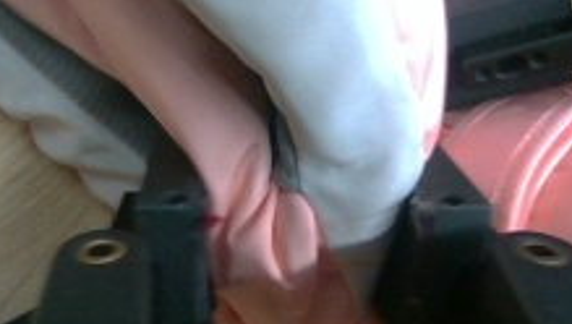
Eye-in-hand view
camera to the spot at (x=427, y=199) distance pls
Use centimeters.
8 centimeters
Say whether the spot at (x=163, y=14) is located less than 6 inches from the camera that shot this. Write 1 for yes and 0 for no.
1
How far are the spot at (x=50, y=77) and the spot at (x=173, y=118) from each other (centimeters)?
3 centimeters
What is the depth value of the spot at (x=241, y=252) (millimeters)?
85 millimeters
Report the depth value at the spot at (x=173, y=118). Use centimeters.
8 centimeters
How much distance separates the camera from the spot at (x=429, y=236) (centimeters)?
8 centimeters
